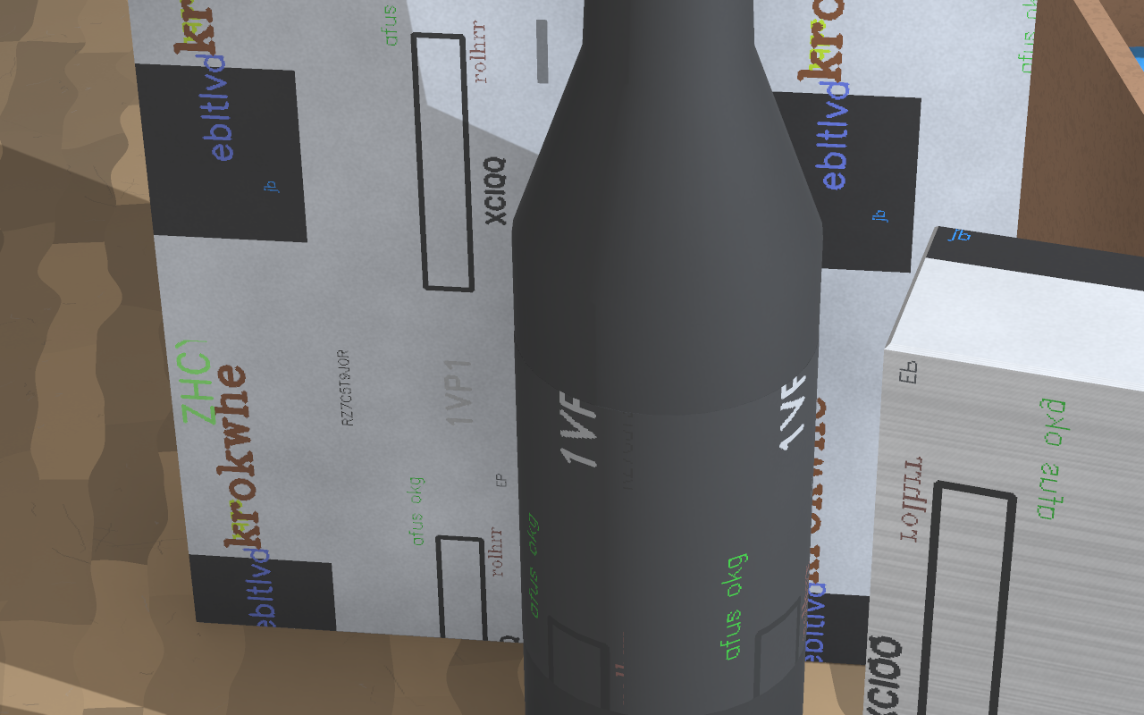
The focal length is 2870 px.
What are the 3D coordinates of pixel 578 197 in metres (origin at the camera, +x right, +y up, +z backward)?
(0.001, 0.029, -0.529)

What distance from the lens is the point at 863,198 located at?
587 millimetres

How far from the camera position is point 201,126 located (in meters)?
0.60

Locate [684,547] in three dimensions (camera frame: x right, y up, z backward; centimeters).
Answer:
(2.2, -3.7, -55.8)

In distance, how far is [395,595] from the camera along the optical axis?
66.0 centimetres

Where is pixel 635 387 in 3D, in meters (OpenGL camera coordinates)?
(0.012, -0.006, -0.538)

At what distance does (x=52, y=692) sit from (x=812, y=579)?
0.17 metres

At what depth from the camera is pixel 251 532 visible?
0.66m

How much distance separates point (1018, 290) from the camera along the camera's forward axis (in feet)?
1.49

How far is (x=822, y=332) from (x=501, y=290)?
0.225ft

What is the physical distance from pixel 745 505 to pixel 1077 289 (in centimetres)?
12.1

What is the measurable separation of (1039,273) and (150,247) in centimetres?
40.6

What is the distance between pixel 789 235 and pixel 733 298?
0.02 meters

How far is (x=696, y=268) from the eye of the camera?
52.6 cm

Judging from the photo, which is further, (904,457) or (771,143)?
(771,143)

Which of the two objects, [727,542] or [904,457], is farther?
[727,542]

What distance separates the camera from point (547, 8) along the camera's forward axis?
0.57 meters

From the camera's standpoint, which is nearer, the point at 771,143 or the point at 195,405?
the point at 771,143

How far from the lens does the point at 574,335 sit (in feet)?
1.76

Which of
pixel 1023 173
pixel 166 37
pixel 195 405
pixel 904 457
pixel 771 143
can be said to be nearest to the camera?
pixel 904 457

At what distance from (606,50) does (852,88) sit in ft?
0.24

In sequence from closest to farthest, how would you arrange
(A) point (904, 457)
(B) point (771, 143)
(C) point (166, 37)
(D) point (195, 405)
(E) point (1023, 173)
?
(A) point (904, 457) < (B) point (771, 143) < (C) point (166, 37) < (D) point (195, 405) < (E) point (1023, 173)

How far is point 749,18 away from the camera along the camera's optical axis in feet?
1.71
